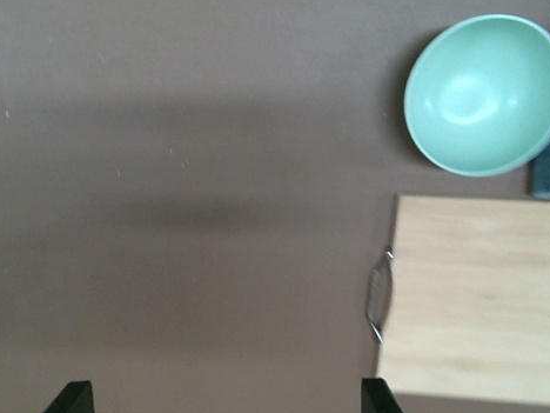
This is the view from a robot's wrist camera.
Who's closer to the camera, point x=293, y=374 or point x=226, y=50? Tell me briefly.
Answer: Point x=226, y=50 is in front.
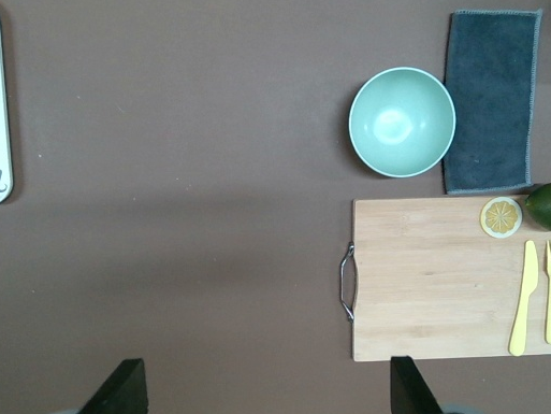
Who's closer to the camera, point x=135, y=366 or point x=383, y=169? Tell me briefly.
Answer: Point x=135, y=366 is in front.
